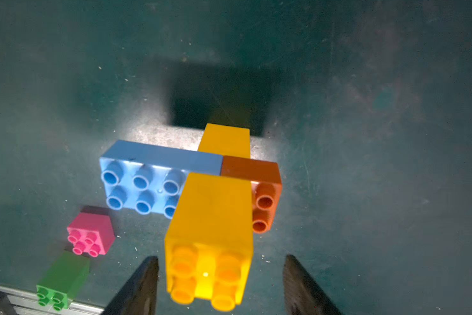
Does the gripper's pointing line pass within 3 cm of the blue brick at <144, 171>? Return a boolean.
False
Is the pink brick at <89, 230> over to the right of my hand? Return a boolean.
False
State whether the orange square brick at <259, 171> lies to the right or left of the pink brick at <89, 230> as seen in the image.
Right.
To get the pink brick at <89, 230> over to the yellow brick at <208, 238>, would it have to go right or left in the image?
Right.
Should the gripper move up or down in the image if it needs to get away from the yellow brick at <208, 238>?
Down.
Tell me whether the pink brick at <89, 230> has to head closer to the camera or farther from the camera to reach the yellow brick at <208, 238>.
Closer.
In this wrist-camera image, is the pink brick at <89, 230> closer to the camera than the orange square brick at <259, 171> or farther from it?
Farther.
